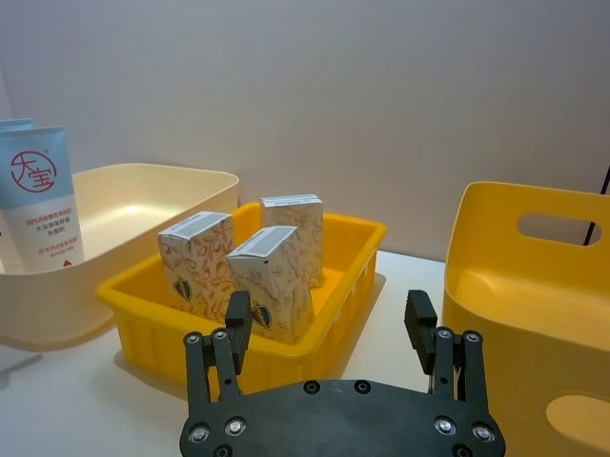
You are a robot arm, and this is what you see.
Question: Where along the depth axis is the spot at 383,215, counting from the camera? A rough figure will do. Reply in plain English.
Answer: 20 in or so.

Question: How far from the camera would you say the spot at 402,17 is? A rough figure will do. Reply in plain English.
Answer: Close to 17 in.

Question: distance camera the spot at 304,394
A rough figure will do. Reply in plain English.
Answer: The depth is 5 in.

Question: Tell me the distance between the camera and the spot at 541,363. A rough figure will do. Reply in plain English.
Answer: It's about 7 in away.

Question: Work out whether the spot at 405,341 or the spot at 102,370 is the more distant one. Reply in plain English.
Answer: The spot at 405,341 is the farther one.

Question: Distance, the spot at 383,215 to the spot at 102,370? A rough figure will do. Reply in plain English.
Answer: Around 15 in, point to point.

